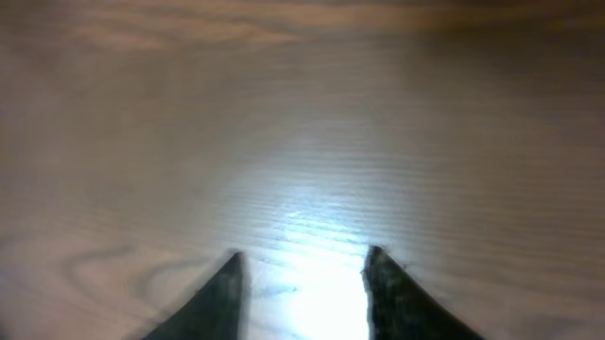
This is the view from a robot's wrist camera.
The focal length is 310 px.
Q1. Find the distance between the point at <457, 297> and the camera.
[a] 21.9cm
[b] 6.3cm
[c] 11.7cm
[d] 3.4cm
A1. [a] 21.9cm

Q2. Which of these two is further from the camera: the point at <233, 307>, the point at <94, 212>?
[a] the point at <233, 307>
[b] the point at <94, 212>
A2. [b] the point at <94, 212>

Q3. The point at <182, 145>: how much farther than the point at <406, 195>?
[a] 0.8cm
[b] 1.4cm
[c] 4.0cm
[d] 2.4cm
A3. [c] 4.0cm

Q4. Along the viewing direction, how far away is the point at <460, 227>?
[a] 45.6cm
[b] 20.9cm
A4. [b] 20.9cm

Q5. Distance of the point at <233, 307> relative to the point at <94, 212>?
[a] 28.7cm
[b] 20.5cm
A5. [a] 28.7cm

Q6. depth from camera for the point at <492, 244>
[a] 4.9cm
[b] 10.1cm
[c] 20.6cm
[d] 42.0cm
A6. [c] 20.6cm

